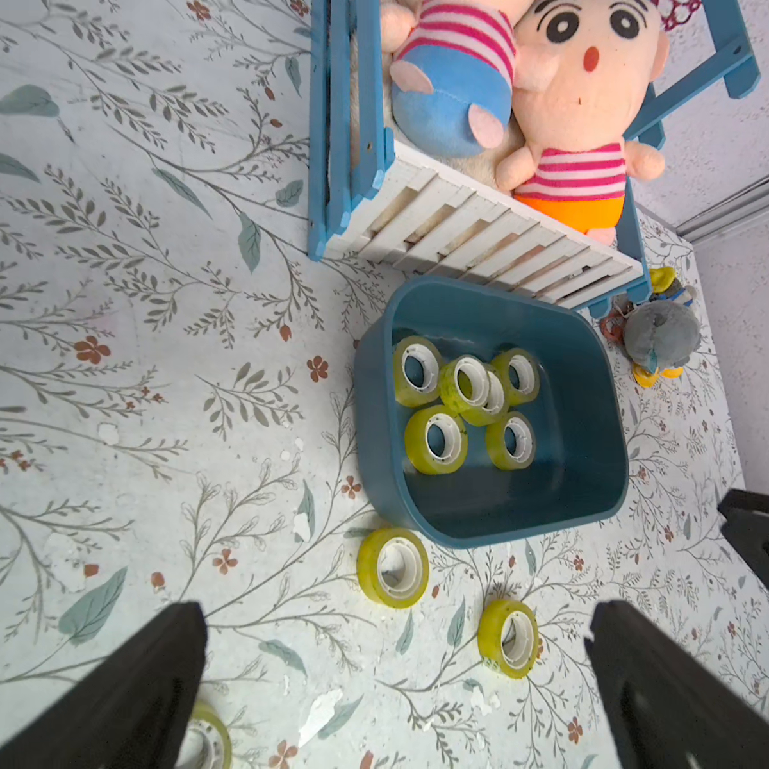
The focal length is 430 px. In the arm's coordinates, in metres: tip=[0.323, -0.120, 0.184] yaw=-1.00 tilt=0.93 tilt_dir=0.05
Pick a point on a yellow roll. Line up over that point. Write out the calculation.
Yellow roll: pixel (395, 567)
Spot straight below the gripper: (225, 564)
Offset right in the image ≈ 0.109 m
Offset up in the image ≈ -0.007 m
Image right, in the arm's axes = (cos(yaw), sin(yaw)) = (cos(-1.00), sin(-1.00)) = (0.540, -0.841)
Image up, in the arm's axes = (-sin(yaw), cos(yaw)) = (0.841, 0.540)
Move = offset right × image right + offset up × image up = 0.109 × (0.540, -0.841) + (-0.007) × (0.841, 0.540) = (0.053, -0.095) m
New position = tip + move = (0.323, -0.120) + (0.053, -0.095) = (0.376, -0.215) m
Length of the move = √(0.053² + (-0.095)²) = 0.109 m
Already lined up (within 0.02 m)? 0.109 ≥ 0.02, so no
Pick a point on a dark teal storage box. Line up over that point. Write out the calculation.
Dark teal storage box: pixel (480, 505)
Spot straight below the gripper: (225, 564)
Offset right in the image ≈ 0.195 m
Offset up in the image ≈ 0.033 m
Image right, in the arm's axes = (cos(yaw), sin(yaw)) = (cos(-1.00), sin(-1.00)) = (0.540, -0.841)
Image up, in the arm's axes = (-sin(yaw), cos(yaw)) = (0.841, 0.540)
Move = offset right × image right + offset up × image up = 0.195 × (0.540, -0.841) + 0.033 × (0.841, 0.540) = (0.133, -0.146) m
New position = tip + move = (0.323, -0.120) + (0.133, -0.146) = (0.456, -0.266) m
Length of the move = √(0.133² + (-0.146)²) = 0.197 m
Already lined up (within 0.02 m)? 0.197 ≥ 0.02, so no
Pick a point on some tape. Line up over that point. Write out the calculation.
Tape: pixel (514, 457)
Spot straight below the gripper: (225, 564)
Offset right in the image ≈ 0.223 m
Offset up in the image ≈ 0.070 m
Image right, in the arm's axes = (cos(yaw), sin(yaw)) = (cos(-1.00), sin(-1.00)) = (0.540, -0.841)
Image up, in the arm's axes = (-sin(yaw), cos(yaw)) = (0.841, 0.540)
Move = offset right × image right + offset up × image up = 0.223 × (0.540, -0.841) + 0.070 × (0.841, 0.540) = (0.179, -0.150) m
New position = tip + move = (0.323, -0.120) + (0.179, -0.150) = (0.502, -0.270) m
Length of the move = √(0.179² + (-0.150)²) = 0.234 m
Already lined up (within 0.02 m)? 0.234 ≥ 0.02, so no
